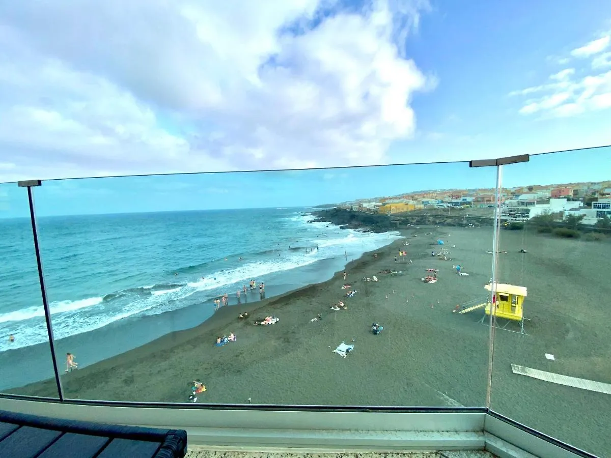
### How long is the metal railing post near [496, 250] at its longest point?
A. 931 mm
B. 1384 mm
A

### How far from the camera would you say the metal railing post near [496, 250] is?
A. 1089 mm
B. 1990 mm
A

